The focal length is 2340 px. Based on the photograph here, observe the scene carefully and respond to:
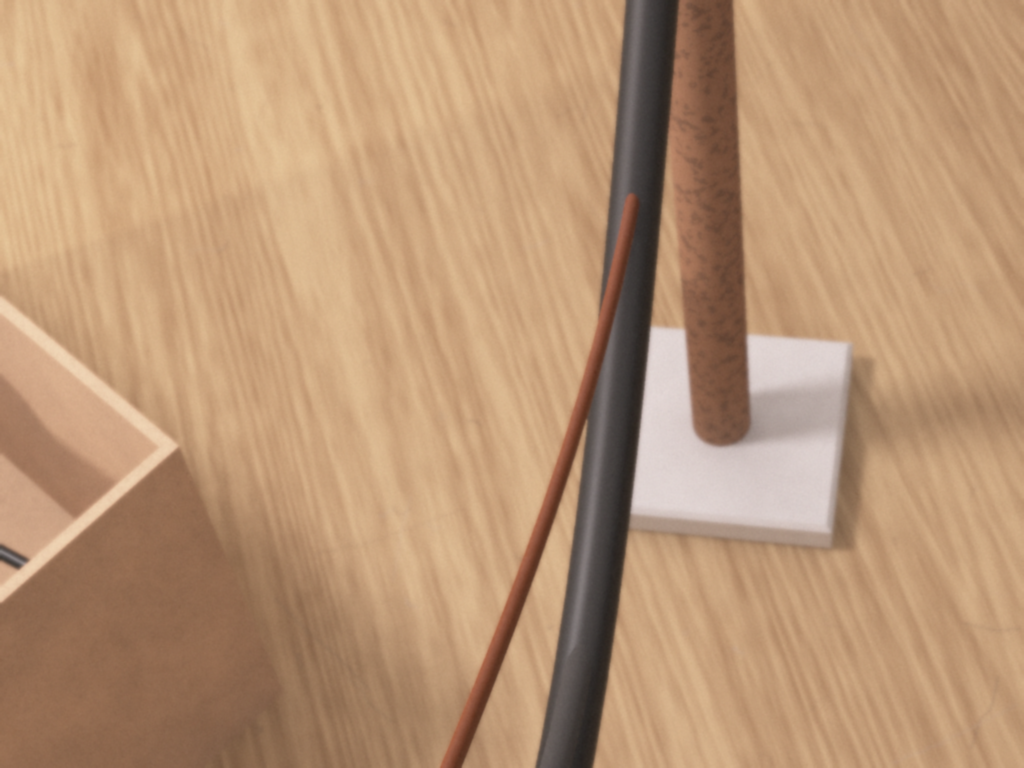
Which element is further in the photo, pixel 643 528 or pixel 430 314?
pixel 430 314

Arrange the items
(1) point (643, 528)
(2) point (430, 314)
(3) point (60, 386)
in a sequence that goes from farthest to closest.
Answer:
(2) point (430, 314) → (1) point (643, 528) → (3) point (60, 386)

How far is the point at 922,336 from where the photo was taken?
0.908 metres

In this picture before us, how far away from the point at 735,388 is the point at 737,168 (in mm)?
120

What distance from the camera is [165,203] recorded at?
3.233 feet

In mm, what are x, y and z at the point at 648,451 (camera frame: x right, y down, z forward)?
(51, 25, 875)

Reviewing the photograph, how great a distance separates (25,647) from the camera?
2.332 feet

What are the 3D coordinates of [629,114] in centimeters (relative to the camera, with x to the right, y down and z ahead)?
(3.0, -6.8, 59.3)

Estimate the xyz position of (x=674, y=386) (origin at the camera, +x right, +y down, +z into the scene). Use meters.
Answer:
(0.062, 0.001, 0.889)

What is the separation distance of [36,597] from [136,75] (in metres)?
0.384

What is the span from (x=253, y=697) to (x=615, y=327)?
0.301 m

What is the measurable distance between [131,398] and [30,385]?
0.142 metres

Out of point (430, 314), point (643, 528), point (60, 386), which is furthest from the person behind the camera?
point (430, 314)

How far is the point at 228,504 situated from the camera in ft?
2.951

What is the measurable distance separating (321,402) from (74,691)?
20.8 cm

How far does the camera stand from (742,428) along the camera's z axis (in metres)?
0.867

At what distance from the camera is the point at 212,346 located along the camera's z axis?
3.090 feet

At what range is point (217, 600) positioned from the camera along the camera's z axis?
78.0 cm

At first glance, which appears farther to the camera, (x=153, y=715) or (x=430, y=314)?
(x=430, y=314)

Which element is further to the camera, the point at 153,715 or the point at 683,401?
the point at 683,401

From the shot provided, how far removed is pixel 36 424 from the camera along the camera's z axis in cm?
82.8

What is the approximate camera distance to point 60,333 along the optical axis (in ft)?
3.129

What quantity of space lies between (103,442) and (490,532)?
0.173m
